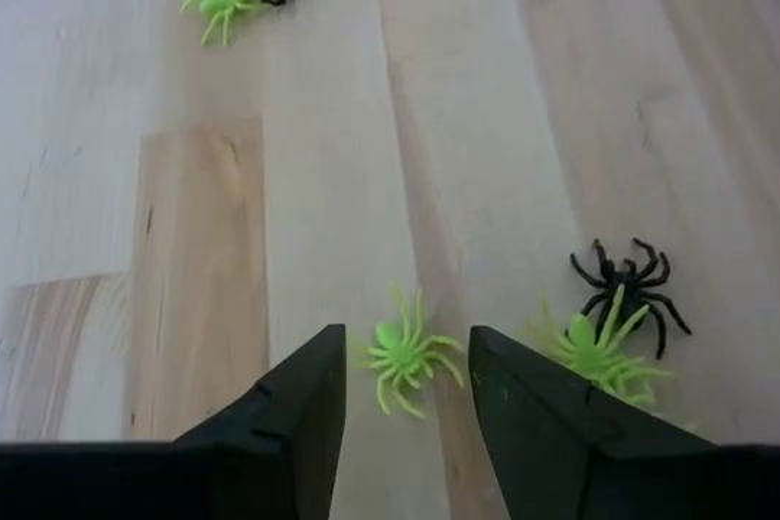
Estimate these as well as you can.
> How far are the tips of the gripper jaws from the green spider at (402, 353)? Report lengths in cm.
1.5 cm from the fingertips.
